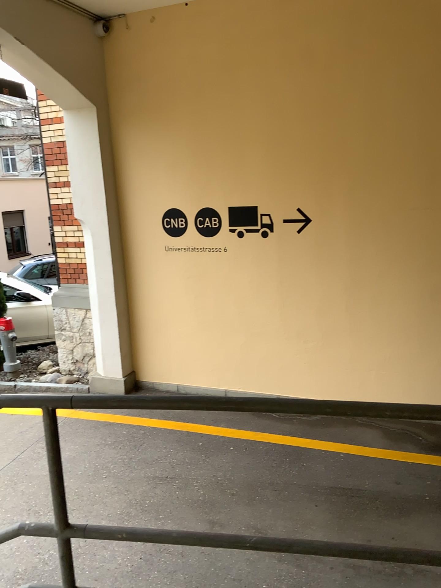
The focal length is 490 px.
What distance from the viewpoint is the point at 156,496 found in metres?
3.93

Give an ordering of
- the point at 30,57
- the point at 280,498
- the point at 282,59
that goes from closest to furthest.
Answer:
the point at 280,498 < the point at 30,57 < the point at 282,59

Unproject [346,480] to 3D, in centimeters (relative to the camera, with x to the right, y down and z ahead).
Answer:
(106, 160, 405)

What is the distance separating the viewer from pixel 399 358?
4.91m

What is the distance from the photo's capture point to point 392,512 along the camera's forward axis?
364 cm

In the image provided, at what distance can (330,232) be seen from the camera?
193 inches

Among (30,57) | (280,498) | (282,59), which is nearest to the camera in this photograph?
(280,498)

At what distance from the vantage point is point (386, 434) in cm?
468

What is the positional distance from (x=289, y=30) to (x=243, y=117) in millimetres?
892

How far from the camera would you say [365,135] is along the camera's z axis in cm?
458

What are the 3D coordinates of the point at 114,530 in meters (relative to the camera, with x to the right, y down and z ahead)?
(-0.33, 0.77, 1.55)

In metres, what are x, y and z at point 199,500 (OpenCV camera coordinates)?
(-0.16, 1.68, 3.86)

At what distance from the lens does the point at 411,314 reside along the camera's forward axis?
478cm

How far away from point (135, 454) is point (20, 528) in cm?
321

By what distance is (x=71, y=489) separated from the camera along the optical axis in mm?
4031

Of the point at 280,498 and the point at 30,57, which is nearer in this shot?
the point at 280,498

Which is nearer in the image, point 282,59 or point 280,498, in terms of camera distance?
point 280,498

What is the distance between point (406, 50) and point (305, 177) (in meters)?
1.39

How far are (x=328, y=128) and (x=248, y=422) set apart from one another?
9.76 ft

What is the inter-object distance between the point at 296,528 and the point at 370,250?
262 centimetres

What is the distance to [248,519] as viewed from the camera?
360 cm

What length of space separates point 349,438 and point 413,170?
2.59m
